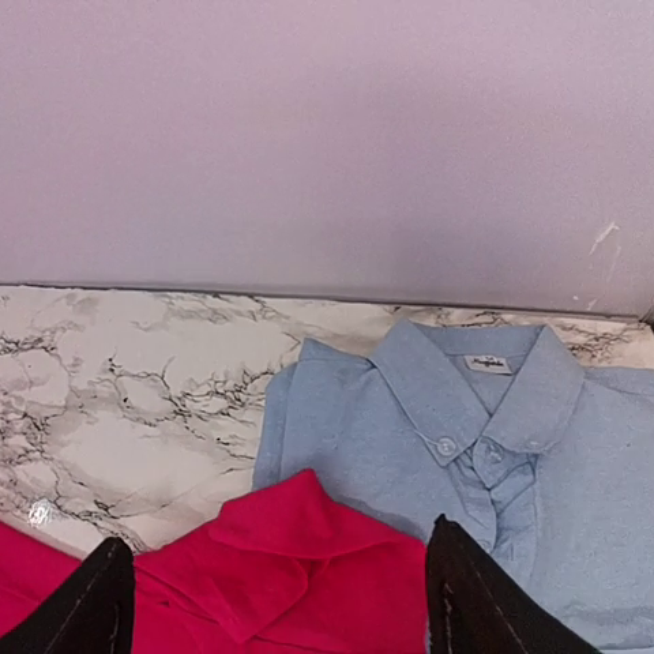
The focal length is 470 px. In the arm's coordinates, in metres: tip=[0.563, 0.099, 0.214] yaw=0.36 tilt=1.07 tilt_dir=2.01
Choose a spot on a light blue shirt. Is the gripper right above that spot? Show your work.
Light blue shirt: pixel (548, 457)
Spot straight below the gripper: (316, 591)
Offset right in the image ~ 0.147 m
Offset up in the image ~ 0.059 m
Image right, in the arm's axes = (cos(yaw), sin(yaw)) = (cos(0.36), sin(0.36)) = (0.936, 0.352)
Image up, in the arm's axes = (-sin(yaw), cos(yaw)) = (-0.352, 0.936)
Move = offset right * image right + offset up * image up = 0.147 * (0.936, 0.352) + 0.059 * (-0.352, 0.936) = (0.117, 0.107) m
Target = tip + move = (0.563, 0.099) + (0.117, 0.107) = (0.680, 0.206) m
Distance to move = sqrt(0.117**2 + 0.107**2) = 0.159 m
Lined up (within 0.02 m)? 0.159 >= 0.02, so no
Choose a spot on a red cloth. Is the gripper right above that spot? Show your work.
Red cloth: pixel (292, 572)
Spot straight below the gripper: (316, 591)
Offset right in the image ~ -0.013 m
Offset up in the image ~ 0.011 m
Image right, in the arm's axes = (cos(yaw), sin(yaw)) = (cos(0.36), sin(0.36)) = (0.936, 0.352)
Image up, in the arm's axes = (-sin(yaw), cos(yaw)) = (-0.352, 0.936)
Move = offset right * image right + offset up * image up = -0.013 * (0.936, 0.352) + 0.011 * (-0.352, 0.936) = (-0.016, 0.006) m
Target = tip + move = (0.563, 0.099) + (-0.016, 0.006) = (0.547, 0.105) m
Distance to move = sqrt((-0.016)**2 + 0.006**2) = 0.017 m
Lined up (within 0.02 m)? 0.017 < 0.02, so yes
